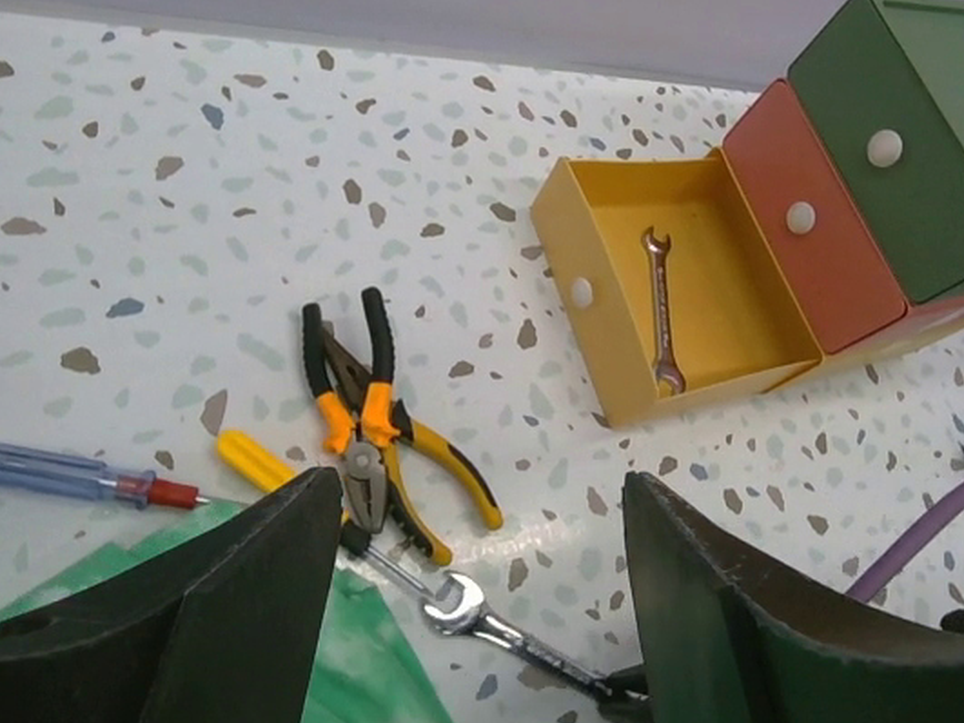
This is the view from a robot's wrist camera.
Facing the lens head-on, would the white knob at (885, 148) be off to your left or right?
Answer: left
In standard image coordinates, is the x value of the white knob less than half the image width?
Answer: no
